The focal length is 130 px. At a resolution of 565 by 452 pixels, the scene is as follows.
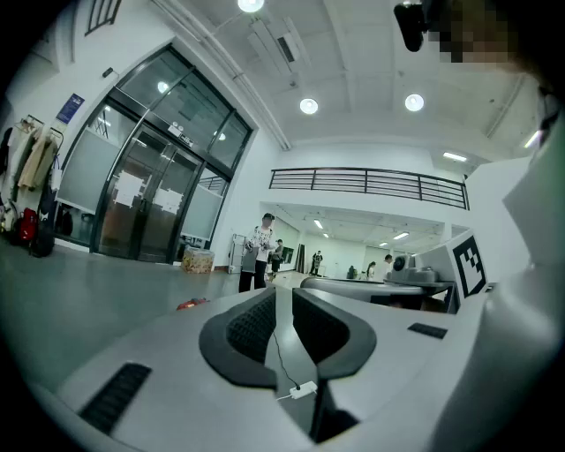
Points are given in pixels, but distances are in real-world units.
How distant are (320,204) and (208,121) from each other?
3.82 meters

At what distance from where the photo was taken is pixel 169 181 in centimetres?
225.2

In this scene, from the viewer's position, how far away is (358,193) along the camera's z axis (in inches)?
127.26

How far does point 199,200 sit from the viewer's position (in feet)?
9.90

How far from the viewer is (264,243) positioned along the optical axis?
240.4 cm

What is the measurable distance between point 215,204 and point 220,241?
40.64 inches

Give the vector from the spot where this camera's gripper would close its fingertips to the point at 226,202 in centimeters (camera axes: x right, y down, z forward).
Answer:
(-154.5, -63.0, 339.9)

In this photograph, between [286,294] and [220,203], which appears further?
[220,203]

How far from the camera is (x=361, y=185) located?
3.34 m

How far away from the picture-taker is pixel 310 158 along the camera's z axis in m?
4.34

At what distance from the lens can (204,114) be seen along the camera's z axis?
8.530ft

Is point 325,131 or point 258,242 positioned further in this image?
point 325,131

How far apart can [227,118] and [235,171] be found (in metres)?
1.64

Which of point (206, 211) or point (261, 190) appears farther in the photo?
point (261, 190)

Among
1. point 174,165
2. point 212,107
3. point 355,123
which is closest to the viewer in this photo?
point 174,165

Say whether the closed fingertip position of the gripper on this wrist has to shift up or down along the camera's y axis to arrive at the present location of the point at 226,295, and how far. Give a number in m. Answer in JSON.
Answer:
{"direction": "down", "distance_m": 1.232}

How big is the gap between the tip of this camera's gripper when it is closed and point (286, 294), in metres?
3.40

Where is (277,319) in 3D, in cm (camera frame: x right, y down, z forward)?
(-6.8, 145.9, 177.5)

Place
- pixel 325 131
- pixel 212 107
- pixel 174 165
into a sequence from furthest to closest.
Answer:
pixel 325 131, pixel 212 107, pixel 174 165

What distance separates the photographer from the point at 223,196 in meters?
3.62

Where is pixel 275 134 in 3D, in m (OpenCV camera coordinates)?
(-0.227, -3.250, 4.351)

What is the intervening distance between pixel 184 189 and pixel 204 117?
1987 millimetres

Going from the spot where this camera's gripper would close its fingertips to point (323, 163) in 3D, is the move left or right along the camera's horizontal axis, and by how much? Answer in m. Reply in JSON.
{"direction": "right", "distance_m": 1.344}

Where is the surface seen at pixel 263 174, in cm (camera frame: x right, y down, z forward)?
(-64.5, -170.7, 445.1)

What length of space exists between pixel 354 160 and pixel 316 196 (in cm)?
172.9

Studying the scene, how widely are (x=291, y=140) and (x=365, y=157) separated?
107.63 inches

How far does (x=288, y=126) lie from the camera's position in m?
4.46
